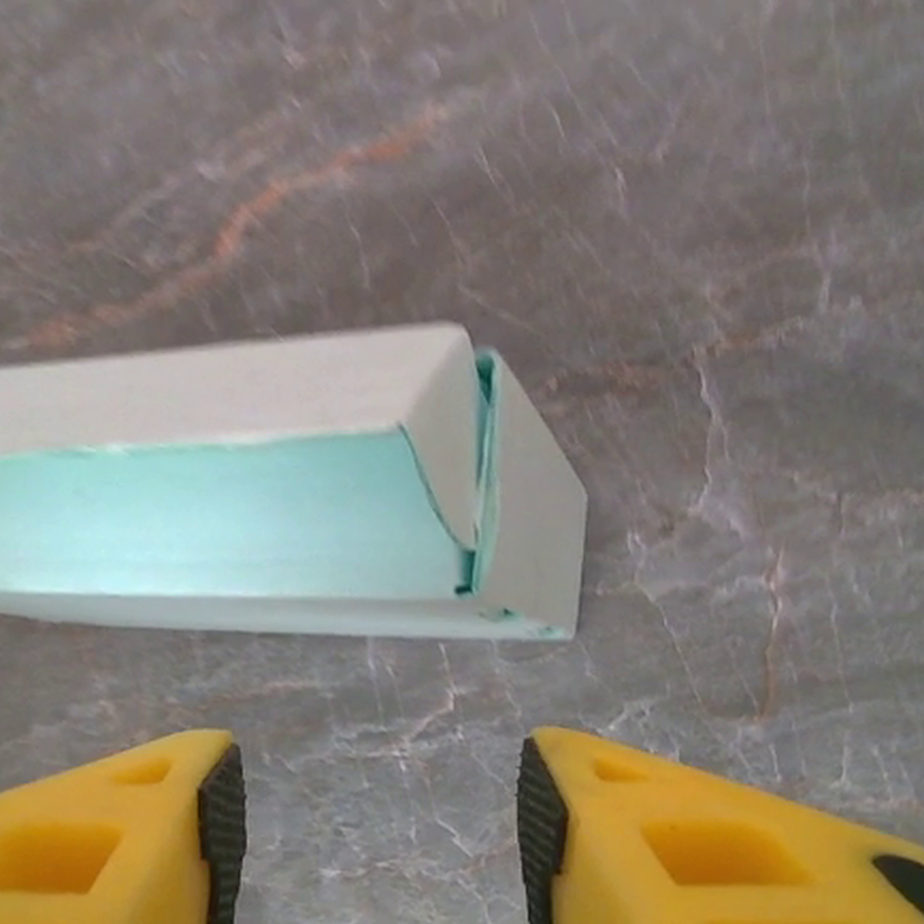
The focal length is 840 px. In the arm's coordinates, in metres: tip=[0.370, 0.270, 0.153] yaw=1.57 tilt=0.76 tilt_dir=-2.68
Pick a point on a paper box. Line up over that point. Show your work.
Paper box: at (360, 482)
Where the gripper would land: (581, 692)
Offset right in the image ≈ -0.012 m
Offset up in the image ≈ 0.037 m
Image right, in the arm's axes = (cos(yaw), sin(yaw)) = (cos(1.57), sin(1.57)) = (0.001, 1.000)
Image up, in the arm's axes = (-sin(yaw), cos(yaw)) = (-1.000, 0.001)
Move = offset right * image right + offset up * image up = -0.012 * (0.001, 1.000) + 0.037 * (-1.000, 0.001) = (-0.037, -0.012) m
Target = tip + move = (0.370, 0.270) + (-0.037, -0.012) = (0.333, 0.258) m
Length of the move = sqrt((-0.037)^2 + (-0.012)^2) = 0.039 m
Lined up before moving (within 0.02 m)? 0.039 >= 0.02, so no
